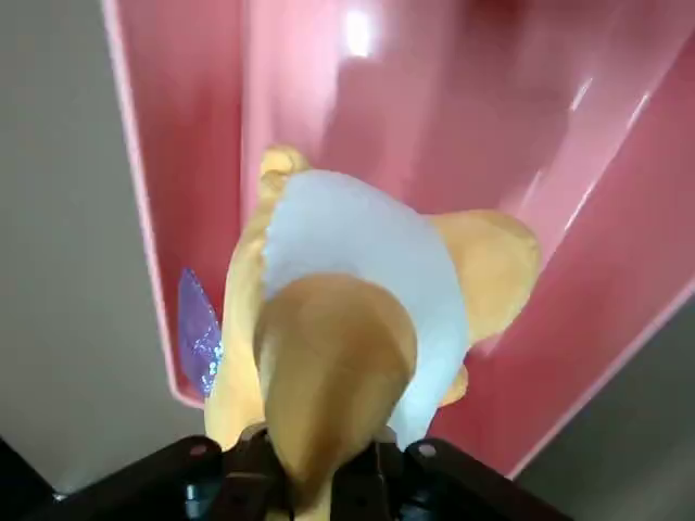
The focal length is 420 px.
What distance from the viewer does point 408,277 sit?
13.6 cm

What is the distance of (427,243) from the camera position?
0.144 meters

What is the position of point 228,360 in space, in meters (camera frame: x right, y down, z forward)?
(-0.045, 0.035, 0.155)

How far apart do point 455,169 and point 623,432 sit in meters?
0.314

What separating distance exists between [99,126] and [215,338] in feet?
0.615

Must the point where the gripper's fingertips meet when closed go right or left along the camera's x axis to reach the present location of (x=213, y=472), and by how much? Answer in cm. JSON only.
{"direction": "left", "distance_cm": 2.5}

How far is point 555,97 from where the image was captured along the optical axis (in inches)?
8.87

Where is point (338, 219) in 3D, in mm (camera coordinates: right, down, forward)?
(-4, -16, 141)

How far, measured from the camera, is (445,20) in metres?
0.212

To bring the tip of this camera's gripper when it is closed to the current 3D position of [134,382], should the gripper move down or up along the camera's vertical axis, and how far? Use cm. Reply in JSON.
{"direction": "down", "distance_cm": 8.4}

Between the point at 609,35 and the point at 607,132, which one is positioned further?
the point at 607,132

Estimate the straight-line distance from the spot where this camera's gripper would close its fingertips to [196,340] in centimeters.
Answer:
9.0

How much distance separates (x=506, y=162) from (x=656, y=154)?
0.074m

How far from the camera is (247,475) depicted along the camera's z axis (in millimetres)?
86

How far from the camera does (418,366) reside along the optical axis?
0.140 metres

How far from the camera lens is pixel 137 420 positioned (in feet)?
1.774

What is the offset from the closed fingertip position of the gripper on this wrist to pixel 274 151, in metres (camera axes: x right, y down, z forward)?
(-0.022, -0.097, 0.015)

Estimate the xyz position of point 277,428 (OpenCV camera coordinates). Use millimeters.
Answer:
(-18, 41, 108)

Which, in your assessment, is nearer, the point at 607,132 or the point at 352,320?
the point at 352,320

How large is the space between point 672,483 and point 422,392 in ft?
1.470

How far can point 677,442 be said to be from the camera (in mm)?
385

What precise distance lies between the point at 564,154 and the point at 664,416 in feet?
0.907

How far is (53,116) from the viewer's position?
0.941ft

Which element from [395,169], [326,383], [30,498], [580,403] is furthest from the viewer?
[30,498]

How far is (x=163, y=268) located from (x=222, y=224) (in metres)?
0.064

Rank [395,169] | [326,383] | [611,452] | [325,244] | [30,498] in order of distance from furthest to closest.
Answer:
[30,498] > [611,452] > [395,169] > [325,244] > [326,383]

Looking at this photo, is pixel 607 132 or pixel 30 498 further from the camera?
pixel 30 498
